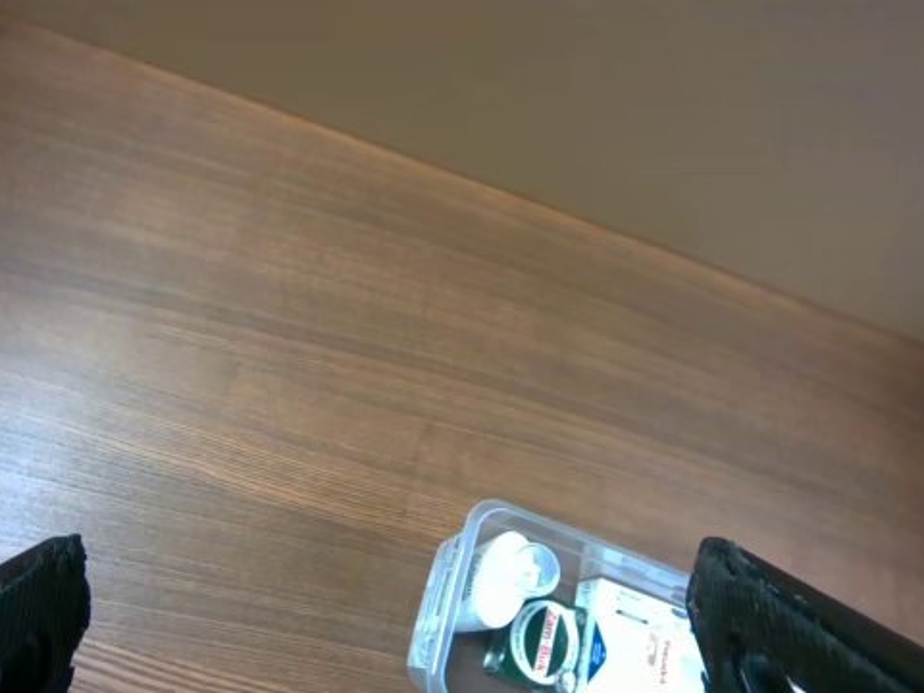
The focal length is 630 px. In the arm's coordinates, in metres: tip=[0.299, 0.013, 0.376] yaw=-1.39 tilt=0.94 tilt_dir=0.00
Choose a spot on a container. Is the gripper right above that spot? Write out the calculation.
Container: pixel (443, 653)
Spot straight below the gripper: (257, 634)
Offset right in the picture ≈ 0.116 m
Offset up in the picture ≈ -0.010 m
Picture right, in the arm's axes = (cos(yaw), sin(yaw)) = (cos(-1.39), sin(-1.39)) = (0.180, -0.984)
Picture up, in the arm's axes = (-sin(yaw), cos(yaw)) = (0.984, 0.180)
Move = offset right × picture right + offset up × picture up = 0.116 × (0.180, -0.984) + (-0.010) × (0.984, 0.180) = (0.011, -0.116) m
Goal = tip + move = (0.299, 0.013) + (0.011, -0.116) = (0.310, -0.103) m
Length of the move = √(0.011² + (-0.116)²) = 0.117 m
Lined up (within 0.02 m)? 0.117 ≥ 0.02, so no
